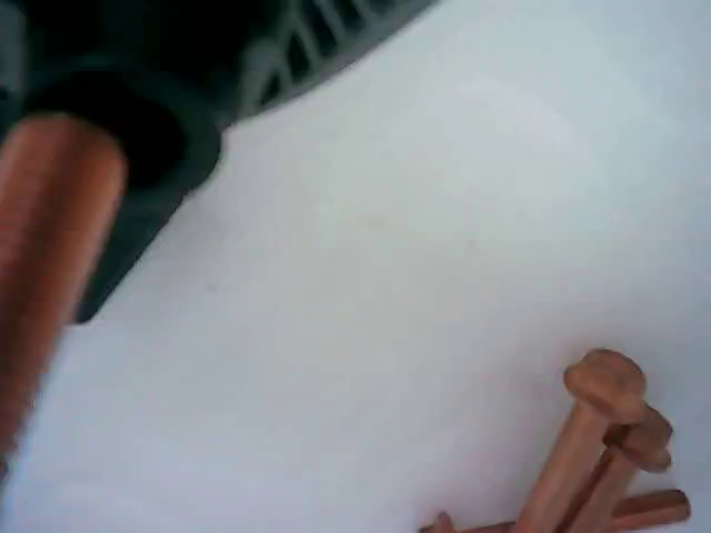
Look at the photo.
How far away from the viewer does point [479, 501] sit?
about 0.162 m
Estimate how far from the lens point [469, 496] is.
about 0.162 m
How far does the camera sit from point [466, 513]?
about 0.161 m
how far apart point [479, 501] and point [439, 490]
about 0.013 m
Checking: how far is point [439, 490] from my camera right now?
about 0.162 m
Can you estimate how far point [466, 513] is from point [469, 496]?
about 0.005 m
